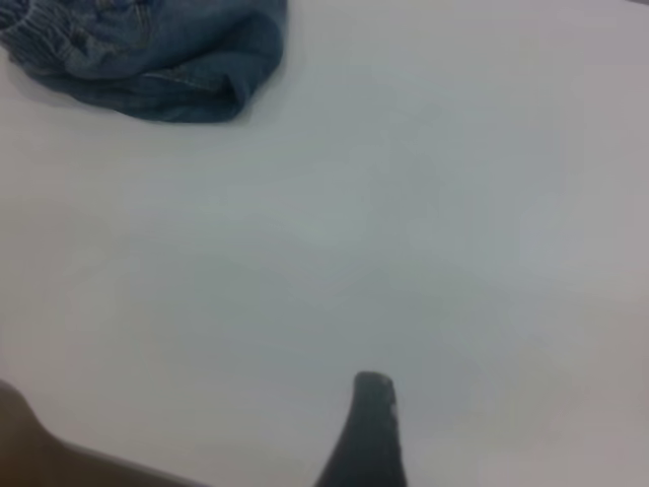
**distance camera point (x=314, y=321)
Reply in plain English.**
From where the picture was taken, point (x=314, y=321) is about 17.3 in away.

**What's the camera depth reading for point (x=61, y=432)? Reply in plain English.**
From the lens, point (x=61, y=432) is about 15.6 in away.

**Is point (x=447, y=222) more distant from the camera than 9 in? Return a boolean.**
True

